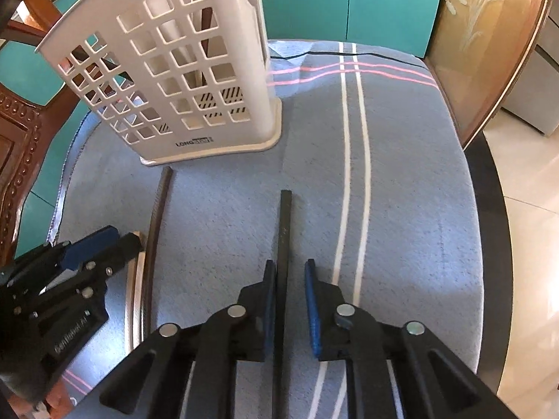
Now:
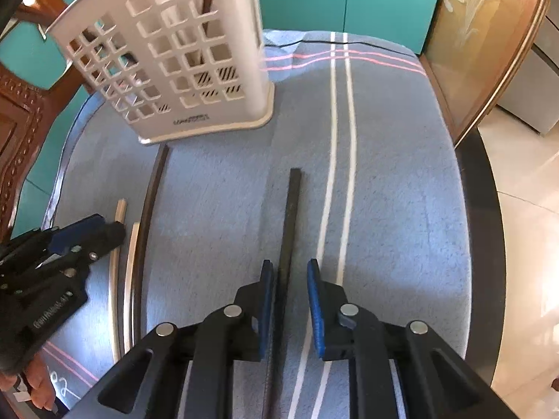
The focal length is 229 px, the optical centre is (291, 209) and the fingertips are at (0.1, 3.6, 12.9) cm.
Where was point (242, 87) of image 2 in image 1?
[248, 107]
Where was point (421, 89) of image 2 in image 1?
[436, 104]
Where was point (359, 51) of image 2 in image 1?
[370, 63]
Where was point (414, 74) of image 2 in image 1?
[428, 88]
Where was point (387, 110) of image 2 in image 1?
[402, 130]
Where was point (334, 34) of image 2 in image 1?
[342, 44]
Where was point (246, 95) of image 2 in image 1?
[252, 116]
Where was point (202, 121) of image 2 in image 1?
[207, 143]
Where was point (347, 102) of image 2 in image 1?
[360, 121]
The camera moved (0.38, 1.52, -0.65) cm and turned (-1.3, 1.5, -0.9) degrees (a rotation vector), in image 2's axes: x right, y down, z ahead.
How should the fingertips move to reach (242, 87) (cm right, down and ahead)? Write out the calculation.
In image 1: (248, 107)
Lens distortion: too large to triangulate
Depth by eye ≈ 13.3 cm
Right of the camera ≈ -3.2 cm
Down from the camera ≈ -8.1 cm
From the fingertips = (right, down, depth) − fingertips = (-3.2, -8.1, 13.3) − (0.1, 3.6, 12.9) = (-3.3, -11.7, 0.4) cm
If I closed now, would that point be between the fingertips? no
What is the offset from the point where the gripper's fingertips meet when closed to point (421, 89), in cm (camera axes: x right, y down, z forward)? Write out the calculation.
In image 1: (436, 104)
Lens distortion: too large to triangulate
Depth by eye ≈ 16.1 cm
Right of the camera ≈ 11.7 cm
Down from the camera ≈ -10.8 cm
From the fingertips = (right, down, depth) − fingertips = (11.7, -10.8, 16.1) − (0.1, 3.6, 12.9) = (11.6, -14.4, 3.2) cm
If I closed now, would that point be between the fingertips? no
